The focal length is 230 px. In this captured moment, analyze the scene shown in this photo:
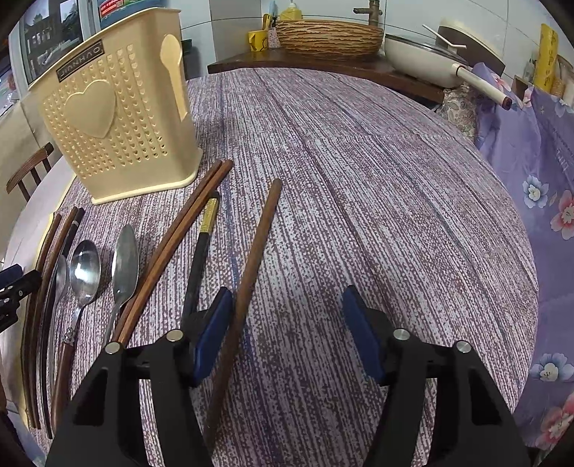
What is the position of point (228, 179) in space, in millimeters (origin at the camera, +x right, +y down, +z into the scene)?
(-51, -46, 190)

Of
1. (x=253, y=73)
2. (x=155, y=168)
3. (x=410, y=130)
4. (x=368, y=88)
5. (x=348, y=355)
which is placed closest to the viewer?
(x=348, y=355)

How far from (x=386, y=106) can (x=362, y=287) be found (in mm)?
317

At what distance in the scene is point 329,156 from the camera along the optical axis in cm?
20.8

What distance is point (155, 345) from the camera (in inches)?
2.62

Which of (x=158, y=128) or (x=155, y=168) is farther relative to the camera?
(x=155, y=168)

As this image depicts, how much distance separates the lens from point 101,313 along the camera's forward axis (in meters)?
0.113

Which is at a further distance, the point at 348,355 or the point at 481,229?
the point at 481,229

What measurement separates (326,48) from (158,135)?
25.56 inches

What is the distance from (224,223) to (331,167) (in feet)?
0.346

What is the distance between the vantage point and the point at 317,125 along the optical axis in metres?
0.248

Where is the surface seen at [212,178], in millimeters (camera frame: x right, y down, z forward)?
(-63, -46, 182)

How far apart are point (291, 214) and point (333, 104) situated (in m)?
0.227

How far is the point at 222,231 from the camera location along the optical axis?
0.511ft

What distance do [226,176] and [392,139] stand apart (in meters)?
0.193

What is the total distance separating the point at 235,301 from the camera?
124 mm

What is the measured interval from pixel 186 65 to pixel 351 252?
1.005 metres

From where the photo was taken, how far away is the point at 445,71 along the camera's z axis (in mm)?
385

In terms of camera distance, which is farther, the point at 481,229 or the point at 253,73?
the point at 253,73

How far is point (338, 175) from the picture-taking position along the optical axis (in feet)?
0.624

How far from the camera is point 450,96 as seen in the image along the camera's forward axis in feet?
1.451

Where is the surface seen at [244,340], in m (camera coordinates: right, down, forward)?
(-0.023, 0.057, 0.111)

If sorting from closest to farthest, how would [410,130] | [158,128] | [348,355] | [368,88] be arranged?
[348,355] < [158,128] < [410,130] < [368,88]
